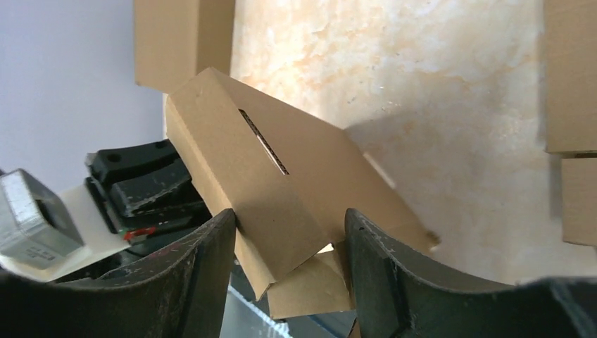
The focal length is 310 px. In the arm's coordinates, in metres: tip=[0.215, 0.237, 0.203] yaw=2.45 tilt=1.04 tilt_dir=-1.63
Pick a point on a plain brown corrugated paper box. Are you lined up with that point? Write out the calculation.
Plain brown corrugated paper box: pixel (279, 167)
Where the gripper would land if it went straight down: (290, 213)
Offset right in the picture ≈ 0.001 m
Offset up in the picture ≈ 0.023 m
Picture right, in the arm's axes = (cos(yaw), sin(yaw)) = (cos(2.45), sin(2.45)) = (-0.770, 0.638)
Picture up, in the arm's axes = (-sin(yaw), cos(yaw)) = (-0.638, -0.770)
Move = offset right · picture right + offset up · picture up = 0.001 · (-0.770, 0.638) + 0.023 · (-0.638, -0.770) = (-0.015, -0.017) m
Target = tip + move = (0.215, 0.237) + (-0.015, -0.017) = (0.200, 0.220) m
Length of the move = √((-0.015)² + (-0.017)²) = 0.023 m
Lined up (within 0.02 m)? 0.023 ≥ 0.02, so no
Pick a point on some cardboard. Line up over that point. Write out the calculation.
Cardboard: pixel (571, 14)
Where the gripper would land if it went straight down: (290, 213)
Offset right in the picture ≈ 0.087 m
Offset up in the picture ≈ 0.114 m
Picture right, in the arm's axes = (cos(yaw), sin(yaw)) = (cos(2.45), sin(2.45)) = (-0.770, 0.638)
Picture up, in the arm's axes = (-sin(yaw), cos(yaw)) = (-0.638, -0.770)
Move = offset right · picture right + offset up · picture up = 0.087 · (-0.770, 0.638) + 0.114 · (-0.638, -0.770) = (-0.140, -0.032) m
Target = tip + move = (0.215, 0.237) + (-0.140, -0.032) = (0.075, 0.205) m
Length of the move = √((-0.140)² + (-0.032)²) = 0.144 m
Lined up before moving (within 0.02 m)? 0.144 ≥ 0.02, so no
